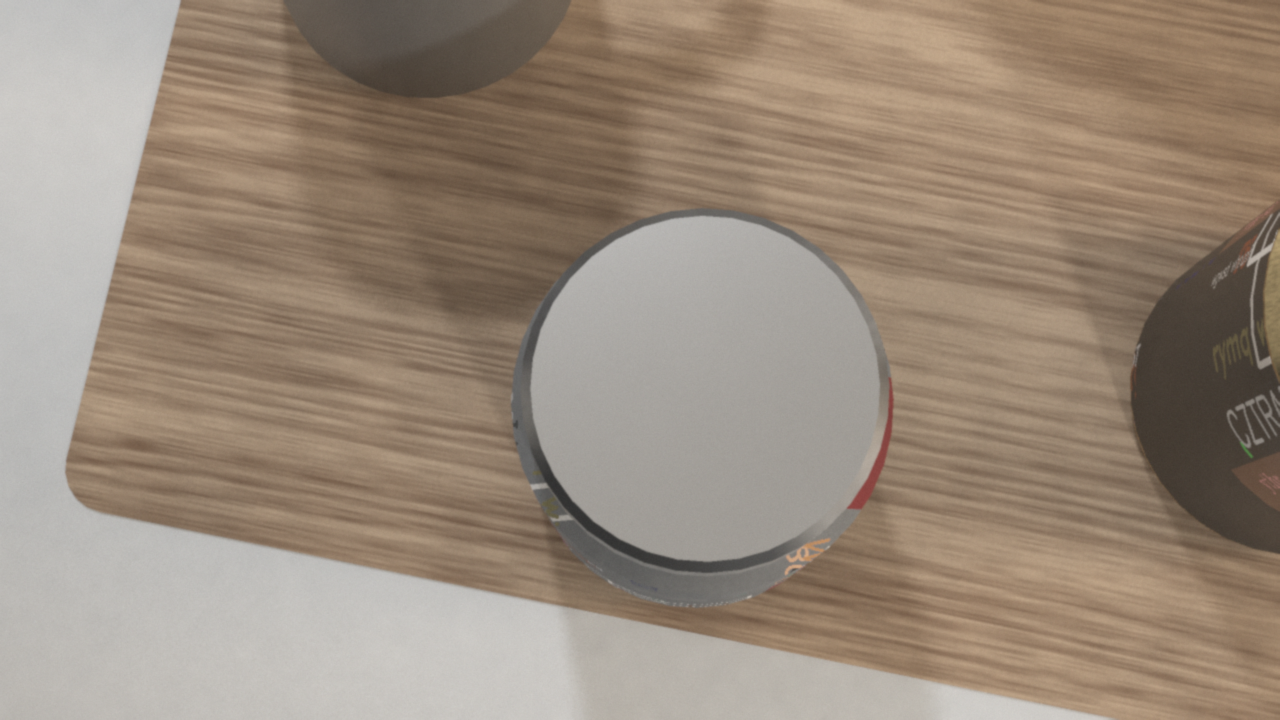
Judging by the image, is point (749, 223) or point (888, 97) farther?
point (888, 97)

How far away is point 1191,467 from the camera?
429 millimetres

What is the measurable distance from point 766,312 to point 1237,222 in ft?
0.51

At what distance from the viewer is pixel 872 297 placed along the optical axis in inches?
18.43

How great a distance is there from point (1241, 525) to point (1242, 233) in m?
0.07

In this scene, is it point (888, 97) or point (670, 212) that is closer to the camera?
point (670, 212)

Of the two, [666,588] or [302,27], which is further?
[302,27]

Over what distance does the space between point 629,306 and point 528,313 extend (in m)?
0.10

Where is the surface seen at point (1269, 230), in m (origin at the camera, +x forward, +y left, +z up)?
(0.370, -0.117, 0.024)

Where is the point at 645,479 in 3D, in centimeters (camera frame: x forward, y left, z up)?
(36.7, -0.1, -2.2)

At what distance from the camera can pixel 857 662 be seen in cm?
45.4

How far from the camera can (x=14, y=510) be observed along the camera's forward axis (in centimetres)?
46.1

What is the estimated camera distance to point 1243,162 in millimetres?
473

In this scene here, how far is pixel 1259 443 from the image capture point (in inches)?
15.04

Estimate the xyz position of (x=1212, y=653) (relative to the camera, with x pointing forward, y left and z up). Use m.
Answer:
(0.454, -0.131, -0.067)

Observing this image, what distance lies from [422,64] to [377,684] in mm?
142

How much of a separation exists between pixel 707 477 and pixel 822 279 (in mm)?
43

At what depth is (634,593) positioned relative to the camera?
1.439 ft

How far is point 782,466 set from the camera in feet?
1.20

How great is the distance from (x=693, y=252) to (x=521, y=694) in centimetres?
13.1

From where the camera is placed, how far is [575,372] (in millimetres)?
370
